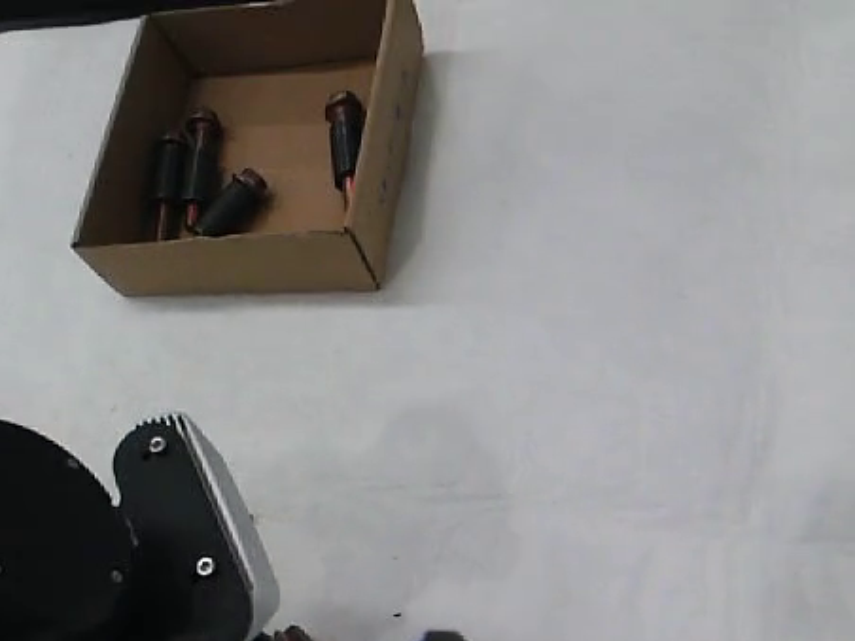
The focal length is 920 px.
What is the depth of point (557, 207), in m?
0.436
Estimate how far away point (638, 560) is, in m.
0.362
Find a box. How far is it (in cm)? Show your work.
Location: (229, 265)
Opposite edges: (101, 148), (407, 148)
Size in the image = 407 − 101 = 306 px
Real size ≈ 15.6 cm
Distance = focal length × real size / size in the image = 920 × 15.6 / 306 = 46.9 cm
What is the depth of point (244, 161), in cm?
50.6
